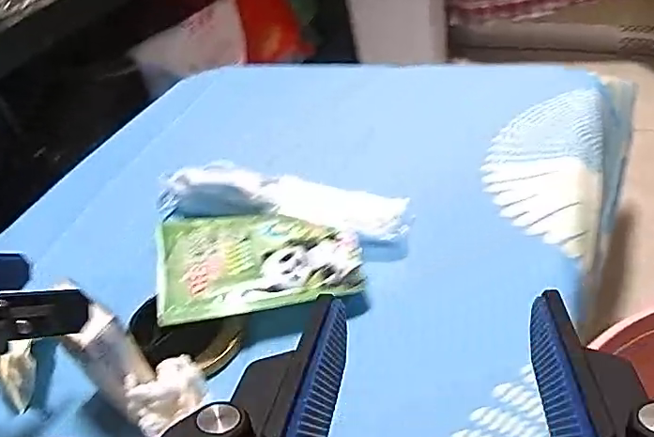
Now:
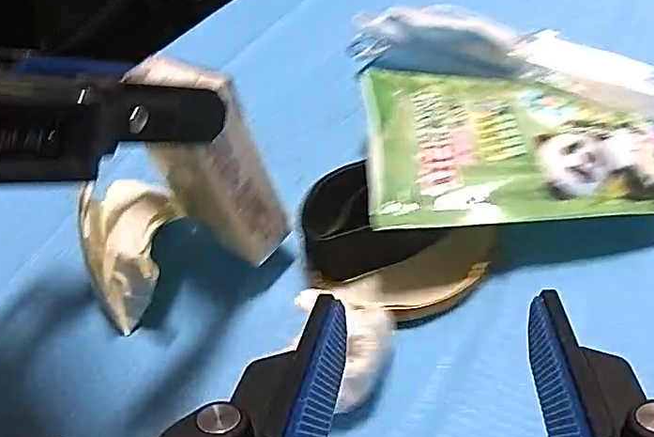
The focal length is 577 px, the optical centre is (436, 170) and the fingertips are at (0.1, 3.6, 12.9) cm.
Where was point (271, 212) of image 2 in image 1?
[111, 343]
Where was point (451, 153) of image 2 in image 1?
[207, 272]
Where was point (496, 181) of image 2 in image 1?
[234, 287]
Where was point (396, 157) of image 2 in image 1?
[173, 279]
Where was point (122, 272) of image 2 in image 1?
[15, 368]
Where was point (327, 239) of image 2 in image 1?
[153, 346]
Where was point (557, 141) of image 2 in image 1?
[277, 255]
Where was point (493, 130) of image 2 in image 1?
[236, 253]
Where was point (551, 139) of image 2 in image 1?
[273, 254]
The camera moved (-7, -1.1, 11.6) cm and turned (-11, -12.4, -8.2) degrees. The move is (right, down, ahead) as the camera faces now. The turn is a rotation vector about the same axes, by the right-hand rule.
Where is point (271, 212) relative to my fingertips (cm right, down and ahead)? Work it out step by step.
In image 1: (111, 343)
Lens distortion: too large to triangulate
Estimated depth ≈ 20.5 cm
Right of the camera ≈ -6.0 cm
Down from the camera ≈ 1.6 cm
Offset = (right, down, depth) − fingertips = (-6.0, 1.6, 20.5) − (0.1, 3.6, 12.9) = (-6.1, -2.0, 7.6) cm
Would the fingertips close on that exact spot? no
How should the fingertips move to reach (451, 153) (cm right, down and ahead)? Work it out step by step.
In image 1: (207, 272)
Lens distortion: too large to triangulate
Estimated depth ≈ 21.7 cm
Right of the camera = (x − centre x) × depth ÷ focal length = (451 − 436) × 21.7 ÷ 577 = 0.6 cm
Down from the camera = (y − centre y) × depth ÷ focal length = (153 − 170) × 21.7 ÷ 577 = -0.6 cm
Offset = (right, down, depth) − fingertips = (0.6, -0.6, 21.7) − (0.1, 3.6, 12.9) = (0.5, -4.2, 8.8) cm
Would the fingertips close on that exact spot? no
